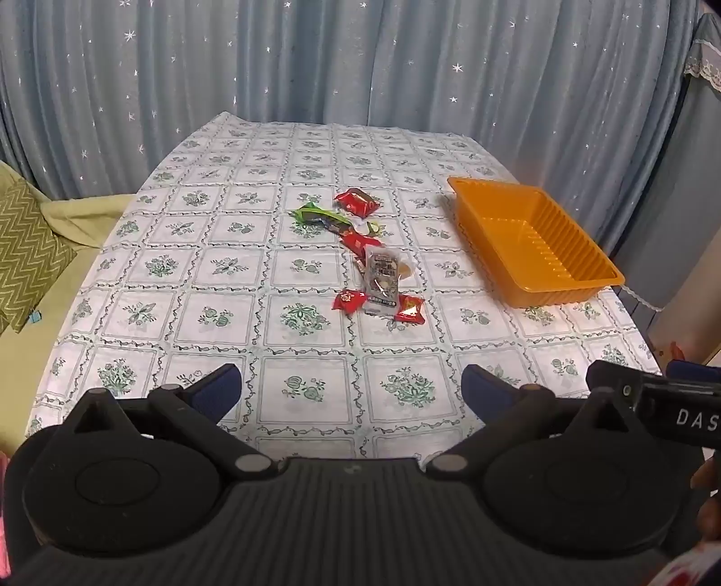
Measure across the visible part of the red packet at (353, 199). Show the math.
Actual span ≈ 5.3 cm
Endpoints: (345, 192), (370, 214)
Apparent span = √((370 − 345)² + (214 − 192)²) = 33 px
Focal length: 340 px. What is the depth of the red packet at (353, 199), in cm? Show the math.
Depth = focal length × actual span / apparent span = 340 × 5.3 / 33 = 54.6 cm
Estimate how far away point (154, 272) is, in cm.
39.8
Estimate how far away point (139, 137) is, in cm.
83.1
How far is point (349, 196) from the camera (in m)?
0.522
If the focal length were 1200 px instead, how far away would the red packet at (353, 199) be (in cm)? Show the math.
Depth = focal length × actual span / apparent span = 1200 × 5.3 / 33 = 192.7 cm
